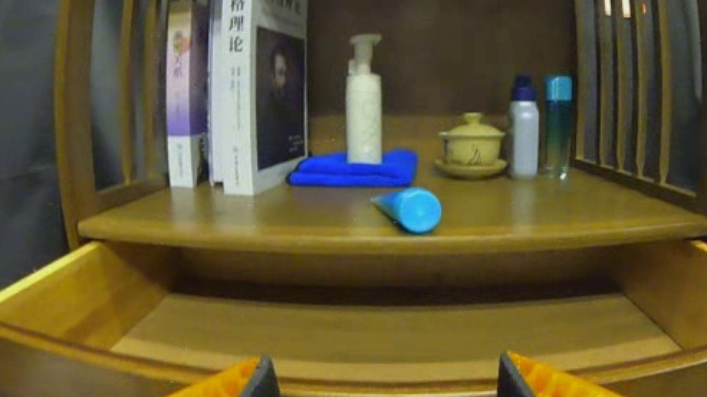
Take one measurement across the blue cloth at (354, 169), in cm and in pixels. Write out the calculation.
Actual size ≈ 13.7 cm
Endpoints: (295, 169), (416, 169)
Apparent size = 416 - 295 = 121 px
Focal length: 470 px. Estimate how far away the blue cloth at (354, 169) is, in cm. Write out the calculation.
Depth = focal length · actual size / apparent size = 470 · 13.7 / 121 = 53.2 cm
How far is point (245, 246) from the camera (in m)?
0.328
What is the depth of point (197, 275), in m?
0.502
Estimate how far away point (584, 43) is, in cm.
60.6
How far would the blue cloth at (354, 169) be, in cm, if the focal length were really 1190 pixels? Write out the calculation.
Depth = focal length · actual size / apparent size = 1190 · 13.7 / 121 = 134.7 cm
